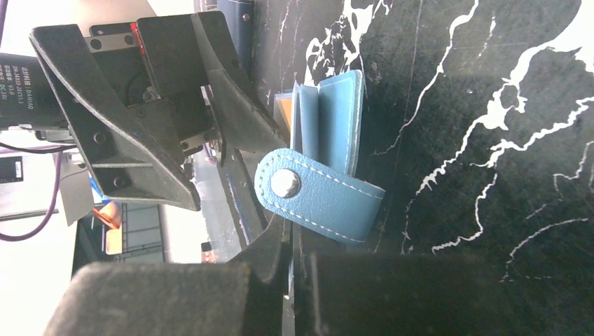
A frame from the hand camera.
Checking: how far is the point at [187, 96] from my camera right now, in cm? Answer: 22.9cm
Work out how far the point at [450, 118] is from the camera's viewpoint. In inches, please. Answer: 4.6in
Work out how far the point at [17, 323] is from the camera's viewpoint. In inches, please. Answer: 86.1in
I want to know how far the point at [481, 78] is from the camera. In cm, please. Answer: 10.3cm
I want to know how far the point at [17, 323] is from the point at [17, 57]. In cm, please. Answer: 293.9cm
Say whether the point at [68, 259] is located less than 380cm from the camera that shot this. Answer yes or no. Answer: yes
